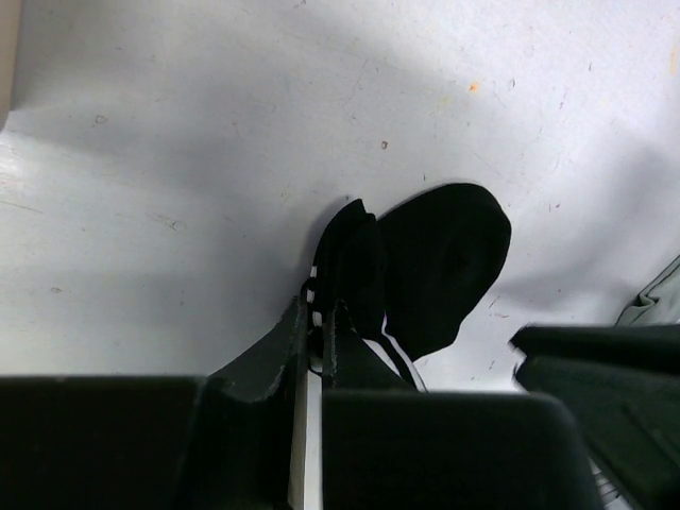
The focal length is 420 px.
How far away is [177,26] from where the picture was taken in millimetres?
103

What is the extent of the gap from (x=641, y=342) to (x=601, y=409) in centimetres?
3.6

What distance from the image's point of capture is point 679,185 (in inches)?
11.10

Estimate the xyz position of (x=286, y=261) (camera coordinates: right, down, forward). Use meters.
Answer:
(-0.019, 0.001, 0.149)

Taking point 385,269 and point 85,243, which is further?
point 385,269

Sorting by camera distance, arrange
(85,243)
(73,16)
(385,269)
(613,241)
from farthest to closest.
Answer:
(613,241) → (385,269) → (85,243) → (73,16)

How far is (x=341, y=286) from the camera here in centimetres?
15.5

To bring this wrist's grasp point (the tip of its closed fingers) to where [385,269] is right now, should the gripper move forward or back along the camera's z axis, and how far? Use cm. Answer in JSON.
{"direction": "forward", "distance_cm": 2.0}

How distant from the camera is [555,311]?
0.270 meters

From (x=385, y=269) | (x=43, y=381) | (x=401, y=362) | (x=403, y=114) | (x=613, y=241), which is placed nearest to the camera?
(x=43, y=381)

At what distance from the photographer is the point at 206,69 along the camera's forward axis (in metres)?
0.110

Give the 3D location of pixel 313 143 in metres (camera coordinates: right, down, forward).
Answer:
(-0.008, -0.037, 0.135)

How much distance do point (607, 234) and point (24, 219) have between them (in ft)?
0.965

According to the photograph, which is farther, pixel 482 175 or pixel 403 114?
pixel 482 175

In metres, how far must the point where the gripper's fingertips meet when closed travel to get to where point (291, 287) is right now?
0.015

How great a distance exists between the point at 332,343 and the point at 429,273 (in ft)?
0.303

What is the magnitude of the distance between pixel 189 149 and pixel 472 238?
0.412 ft

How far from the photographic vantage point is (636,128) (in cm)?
22.6

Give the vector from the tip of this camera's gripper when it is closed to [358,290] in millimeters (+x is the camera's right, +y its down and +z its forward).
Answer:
(14, -5, 13)

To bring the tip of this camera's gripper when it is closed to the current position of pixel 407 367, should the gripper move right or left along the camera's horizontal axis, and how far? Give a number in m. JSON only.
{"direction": "right", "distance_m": 0.039}

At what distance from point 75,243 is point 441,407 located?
11.4 centimetres

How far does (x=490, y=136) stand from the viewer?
0.568 feet

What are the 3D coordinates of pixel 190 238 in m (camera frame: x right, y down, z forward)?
(-0.045, -0.006, 0.128)

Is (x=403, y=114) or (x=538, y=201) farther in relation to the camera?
(x=538, y=201)

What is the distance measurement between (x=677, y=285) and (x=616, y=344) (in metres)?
0.242

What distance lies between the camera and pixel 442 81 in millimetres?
149

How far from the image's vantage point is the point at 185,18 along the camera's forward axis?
10.3 cm
